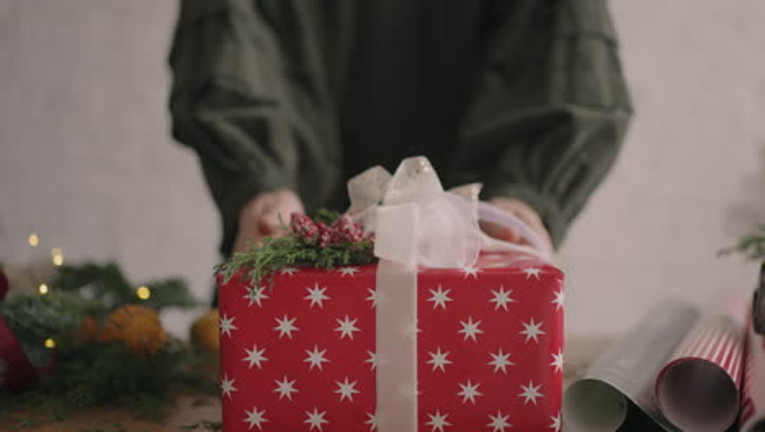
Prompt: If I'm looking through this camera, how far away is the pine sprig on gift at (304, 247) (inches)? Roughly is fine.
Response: 41

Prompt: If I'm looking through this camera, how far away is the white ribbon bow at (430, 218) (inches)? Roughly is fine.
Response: 41

